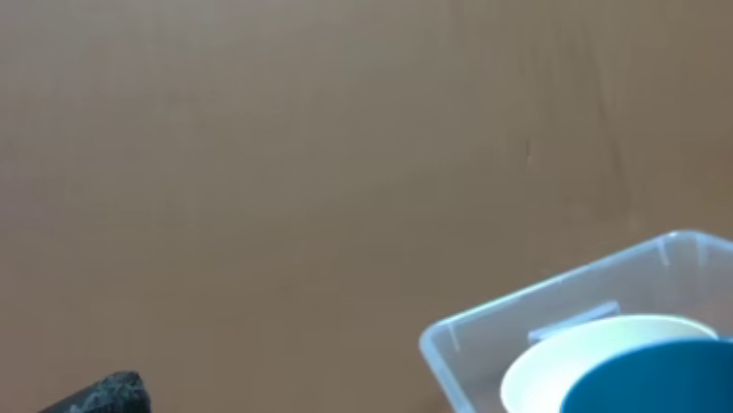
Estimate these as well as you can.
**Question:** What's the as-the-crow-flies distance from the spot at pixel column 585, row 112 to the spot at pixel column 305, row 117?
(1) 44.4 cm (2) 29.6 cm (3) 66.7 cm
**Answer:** (2)

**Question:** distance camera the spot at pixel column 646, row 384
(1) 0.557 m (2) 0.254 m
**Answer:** (2)

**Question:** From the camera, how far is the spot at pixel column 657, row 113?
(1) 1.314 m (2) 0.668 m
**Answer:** (2)

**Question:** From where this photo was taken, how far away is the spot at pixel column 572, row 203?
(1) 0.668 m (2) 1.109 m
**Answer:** (1)

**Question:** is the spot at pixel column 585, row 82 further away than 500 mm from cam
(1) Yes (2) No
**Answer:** (1)

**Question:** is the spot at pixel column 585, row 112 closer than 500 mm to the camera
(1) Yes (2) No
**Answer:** (2)

